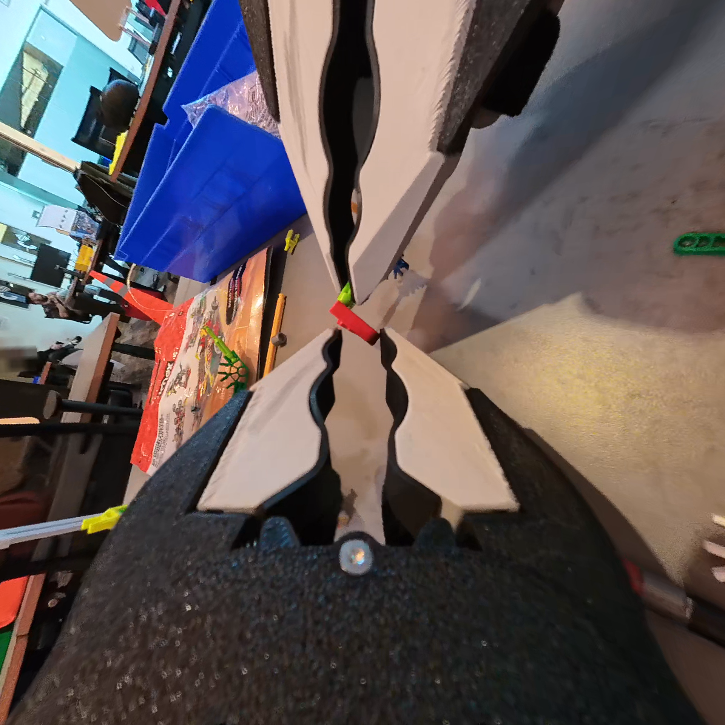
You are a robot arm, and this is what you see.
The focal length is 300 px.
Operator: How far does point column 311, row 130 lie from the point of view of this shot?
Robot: 9.8 cm from the camera.
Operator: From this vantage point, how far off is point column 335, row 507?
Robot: It's 17.5 cm away.
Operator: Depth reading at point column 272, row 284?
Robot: It's 29.7 cm away.
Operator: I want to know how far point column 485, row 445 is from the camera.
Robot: I'd estimate 7.6 cm.
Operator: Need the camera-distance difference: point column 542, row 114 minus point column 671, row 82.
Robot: It's 3.3 cm deeper.
